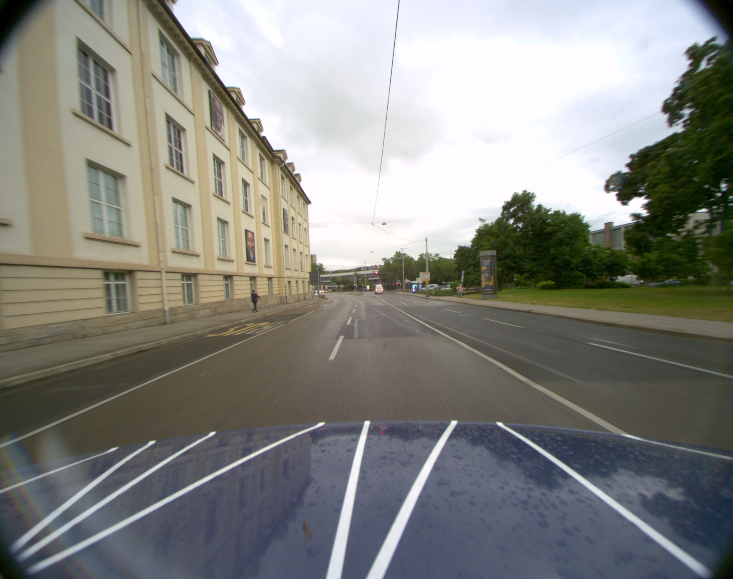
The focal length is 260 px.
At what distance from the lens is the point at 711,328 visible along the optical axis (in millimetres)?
7732

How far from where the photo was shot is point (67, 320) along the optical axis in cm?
921

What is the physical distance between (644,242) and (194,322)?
1407 inches

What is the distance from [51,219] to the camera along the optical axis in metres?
8.91

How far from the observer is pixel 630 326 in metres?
8.81

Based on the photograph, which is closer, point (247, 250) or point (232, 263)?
point (232, 263)

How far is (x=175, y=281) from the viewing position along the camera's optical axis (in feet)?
47.7

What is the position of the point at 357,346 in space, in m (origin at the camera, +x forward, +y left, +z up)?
(7.56, 0.30, -1.60)

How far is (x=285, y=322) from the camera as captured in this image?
1434cm

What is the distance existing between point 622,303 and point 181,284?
79.9 feet

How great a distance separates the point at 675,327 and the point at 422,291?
46.1m

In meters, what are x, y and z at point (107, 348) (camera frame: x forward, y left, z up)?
(8.41, 8.51, -1.83)

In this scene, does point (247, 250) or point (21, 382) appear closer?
point (21, 382)

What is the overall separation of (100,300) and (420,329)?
12847 mm

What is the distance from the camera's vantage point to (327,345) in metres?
7.68

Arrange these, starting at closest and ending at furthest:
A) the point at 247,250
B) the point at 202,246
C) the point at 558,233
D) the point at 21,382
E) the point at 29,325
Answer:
the point at 21,382, the point at 29,325, the point at 202,246, the point at 247,250, the point at 558,233

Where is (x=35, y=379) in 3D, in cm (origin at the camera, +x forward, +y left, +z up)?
(550, 711, -187)

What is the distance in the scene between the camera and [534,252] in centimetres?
3425

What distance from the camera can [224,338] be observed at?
34.0 ft

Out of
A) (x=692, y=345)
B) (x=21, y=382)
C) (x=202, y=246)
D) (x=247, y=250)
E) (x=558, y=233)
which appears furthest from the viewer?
(x=558, y=233)

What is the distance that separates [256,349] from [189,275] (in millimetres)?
11691

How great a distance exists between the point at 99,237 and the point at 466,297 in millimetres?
29255

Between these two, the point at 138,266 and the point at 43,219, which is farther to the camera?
the point at 138,266
